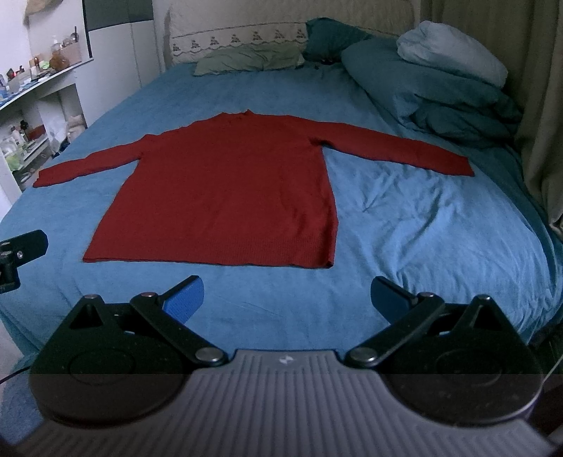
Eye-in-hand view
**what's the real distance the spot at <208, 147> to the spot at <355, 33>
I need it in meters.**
roughly 1.434 meters

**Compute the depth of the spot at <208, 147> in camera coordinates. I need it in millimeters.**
Around 597 millimeters.

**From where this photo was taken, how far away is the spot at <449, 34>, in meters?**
0.560 meters.

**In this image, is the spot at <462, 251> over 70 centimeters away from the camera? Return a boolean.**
False

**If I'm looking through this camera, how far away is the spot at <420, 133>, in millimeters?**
Estimated at 695 millimeters.

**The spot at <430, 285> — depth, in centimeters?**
I'd say 31.6 centimeters.

